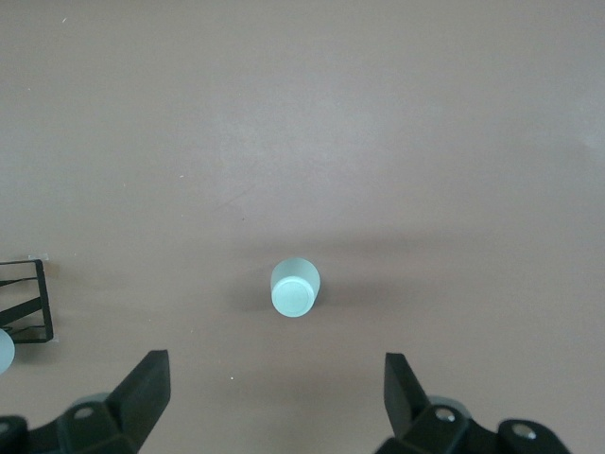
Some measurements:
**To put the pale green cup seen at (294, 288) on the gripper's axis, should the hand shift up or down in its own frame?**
Down.

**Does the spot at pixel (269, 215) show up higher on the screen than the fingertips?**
Yes.

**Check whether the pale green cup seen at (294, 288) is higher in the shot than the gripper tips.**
Yes.

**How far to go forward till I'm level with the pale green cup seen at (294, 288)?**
12.3 in.

